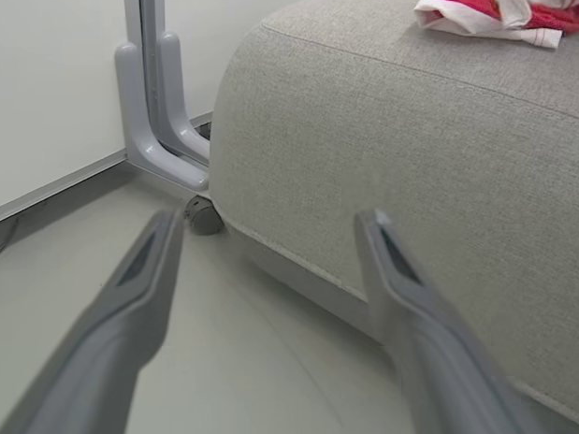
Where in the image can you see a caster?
[205,217]

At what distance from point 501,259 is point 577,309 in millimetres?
58

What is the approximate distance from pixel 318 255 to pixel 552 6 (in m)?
0.287

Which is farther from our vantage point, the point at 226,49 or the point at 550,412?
the point at 226,49

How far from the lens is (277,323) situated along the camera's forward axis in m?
0.565

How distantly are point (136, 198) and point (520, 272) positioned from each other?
57.5 centimetres

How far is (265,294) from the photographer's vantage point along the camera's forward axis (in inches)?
23.65

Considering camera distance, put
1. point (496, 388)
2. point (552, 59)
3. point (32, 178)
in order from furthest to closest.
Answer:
point (32, 178) → point (552, 59) → point (496, 388)

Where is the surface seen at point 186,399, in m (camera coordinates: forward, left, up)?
(0.475, 0.106, -0.188)

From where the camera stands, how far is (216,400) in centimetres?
47.9

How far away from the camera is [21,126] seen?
537 millimetres

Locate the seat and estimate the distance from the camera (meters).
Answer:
(526, 195), 0.313 meters

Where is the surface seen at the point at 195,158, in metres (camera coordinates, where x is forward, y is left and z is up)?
(0.735, 0.153, 0.096)

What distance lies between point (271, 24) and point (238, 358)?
0.360 meters

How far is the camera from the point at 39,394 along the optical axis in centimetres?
6.4

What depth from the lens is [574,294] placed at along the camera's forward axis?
0.317 metres

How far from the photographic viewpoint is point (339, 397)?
1.625 ft

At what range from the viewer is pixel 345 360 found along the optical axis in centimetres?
53.1

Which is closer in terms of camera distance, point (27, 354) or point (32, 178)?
point (27, 354)
